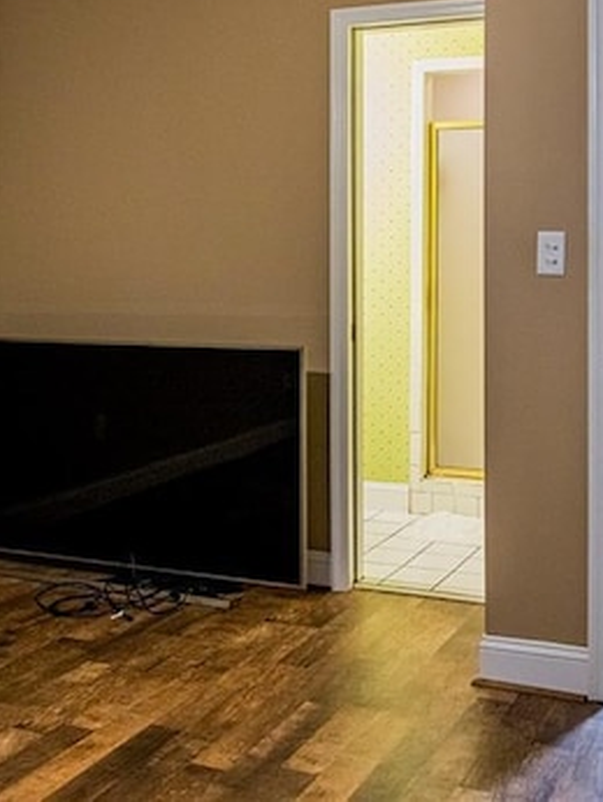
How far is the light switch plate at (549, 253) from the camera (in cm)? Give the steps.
Opposite edges: (551, 230), (551, 277)
Actual span ≈ 12.7 cm
Span in the image = 277 − 230 = 47 px
Focal length ≈ 1070 px
Distance from the camera = focal length × actual span / span in the image = 1070 × 12.7 / 47 = 289.1 cm
